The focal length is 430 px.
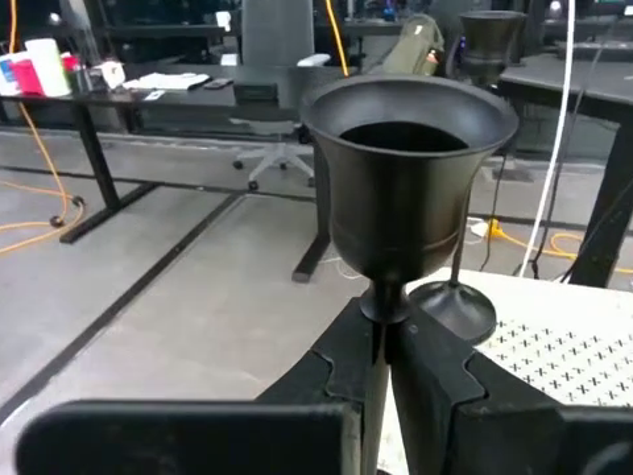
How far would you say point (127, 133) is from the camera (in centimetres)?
384.4

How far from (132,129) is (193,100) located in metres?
2.383

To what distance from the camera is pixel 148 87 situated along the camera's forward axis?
191.7 centimetres

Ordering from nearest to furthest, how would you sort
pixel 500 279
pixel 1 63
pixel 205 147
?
pixel 500 279, pixel 1 63, pixel 205 147

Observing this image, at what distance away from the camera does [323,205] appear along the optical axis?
2.201 m

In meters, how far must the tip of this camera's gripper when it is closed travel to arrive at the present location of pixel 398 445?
0.158

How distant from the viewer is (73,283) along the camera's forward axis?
205.5cm

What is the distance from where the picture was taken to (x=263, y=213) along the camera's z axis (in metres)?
2.535

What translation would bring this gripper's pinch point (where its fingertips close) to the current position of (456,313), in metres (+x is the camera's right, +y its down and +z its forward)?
(0.086, 0.035, 0.196)

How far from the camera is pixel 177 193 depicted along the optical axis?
2815 millimetres

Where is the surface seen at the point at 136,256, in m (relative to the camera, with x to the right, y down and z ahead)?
(-0.913, 0.098, 2.213)

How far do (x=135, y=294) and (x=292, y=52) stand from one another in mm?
1639

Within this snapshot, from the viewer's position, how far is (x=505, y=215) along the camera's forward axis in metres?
2.371

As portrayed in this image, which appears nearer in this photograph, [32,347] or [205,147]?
[32,347]

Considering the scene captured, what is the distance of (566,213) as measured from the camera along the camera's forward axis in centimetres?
235.2

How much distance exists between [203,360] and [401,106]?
164.3 centimetres

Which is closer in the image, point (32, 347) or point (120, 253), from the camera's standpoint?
point (32, 347)

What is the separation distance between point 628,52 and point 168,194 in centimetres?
249.7

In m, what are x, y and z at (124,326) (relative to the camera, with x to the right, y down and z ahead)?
(-0.783, 0.364, 1.776)

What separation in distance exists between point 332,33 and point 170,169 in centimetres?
148.8

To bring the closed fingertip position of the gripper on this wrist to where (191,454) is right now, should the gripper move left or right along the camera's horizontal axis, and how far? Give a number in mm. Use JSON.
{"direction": "left", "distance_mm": 26}

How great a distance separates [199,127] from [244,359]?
8.248ft

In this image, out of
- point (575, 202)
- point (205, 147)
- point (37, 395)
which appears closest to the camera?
point (37, 395)

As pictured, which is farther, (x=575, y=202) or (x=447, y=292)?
(x=575, y=202)

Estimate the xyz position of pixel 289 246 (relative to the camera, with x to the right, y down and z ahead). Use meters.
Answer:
(-0.138, 0.045, 2.228)

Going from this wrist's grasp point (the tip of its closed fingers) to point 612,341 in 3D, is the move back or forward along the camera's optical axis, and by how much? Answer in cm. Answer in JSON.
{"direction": "forward", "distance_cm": 17.8}

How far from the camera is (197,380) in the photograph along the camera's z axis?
152.2cm
